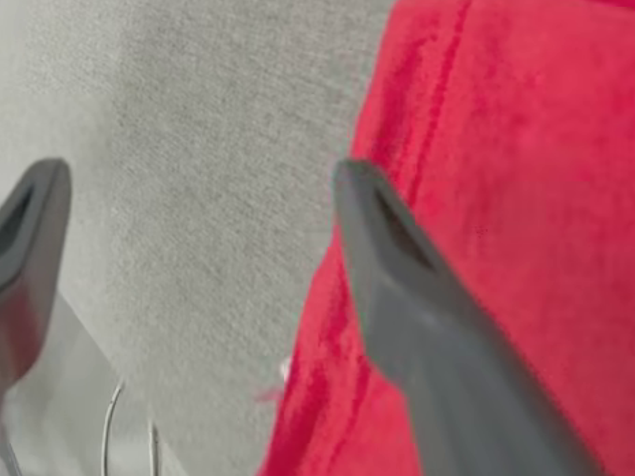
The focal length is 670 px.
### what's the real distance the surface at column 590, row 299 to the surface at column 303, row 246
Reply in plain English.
The vector from the surface at column 590, row 299 to the surface at column 303, row 246 has a length of 3.9in.

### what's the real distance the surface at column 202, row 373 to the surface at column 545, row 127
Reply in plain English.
The vector from the surface at column 202, row 373 to the surface at column 545, row 127 has a length of 6.5in.

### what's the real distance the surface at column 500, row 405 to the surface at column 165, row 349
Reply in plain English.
The vector from the surface at column 500, row 405 to the surface at column 165, row 349 has a length of 8.6in.

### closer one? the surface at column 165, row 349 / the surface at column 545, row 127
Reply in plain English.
In the comparison between the surface at column 165, row 349 and the surface at column 545, row 127, the closer to the camera is the surface at column 545, row 127.

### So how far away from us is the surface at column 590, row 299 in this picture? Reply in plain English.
The distance between the lens and the surface at column 590, row 299 is 5.1in.

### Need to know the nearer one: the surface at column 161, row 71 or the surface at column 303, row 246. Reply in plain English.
In this photo, of the surface at column 161, row 71 and the surface at column 303, row 246, the one closer to the camera is the surface at column 303, row 246.

